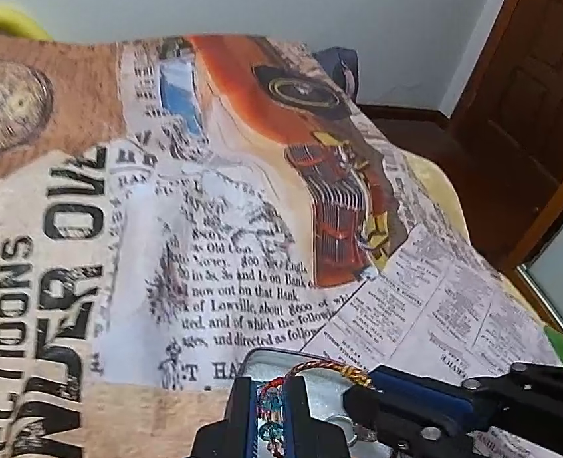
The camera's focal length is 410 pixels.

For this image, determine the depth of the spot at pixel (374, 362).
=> Roughly 0.245 m.
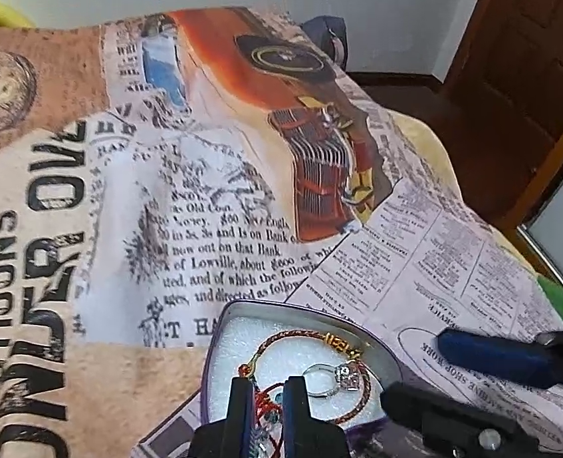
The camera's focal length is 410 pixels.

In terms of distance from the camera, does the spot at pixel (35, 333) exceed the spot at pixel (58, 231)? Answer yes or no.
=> No.
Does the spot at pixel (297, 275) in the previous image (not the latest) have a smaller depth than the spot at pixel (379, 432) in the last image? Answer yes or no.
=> No.
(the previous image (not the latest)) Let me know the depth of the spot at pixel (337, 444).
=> Roughly 0.086 m.
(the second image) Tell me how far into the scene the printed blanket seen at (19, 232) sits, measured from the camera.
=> Roughly 0.222 m.
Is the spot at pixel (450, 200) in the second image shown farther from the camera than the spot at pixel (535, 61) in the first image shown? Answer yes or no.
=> No.
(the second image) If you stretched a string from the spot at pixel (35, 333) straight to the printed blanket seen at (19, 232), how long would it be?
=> Roughly 0.082 m.
